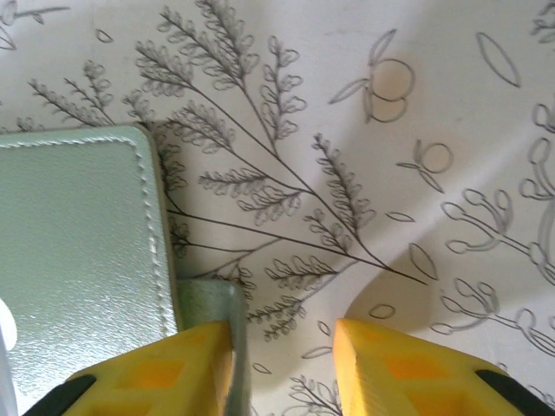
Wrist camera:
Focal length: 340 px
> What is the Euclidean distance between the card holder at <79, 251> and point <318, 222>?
2.6 inches.
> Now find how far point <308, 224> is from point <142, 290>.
2.0 inches.
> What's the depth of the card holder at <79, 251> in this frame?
3.7 inches.
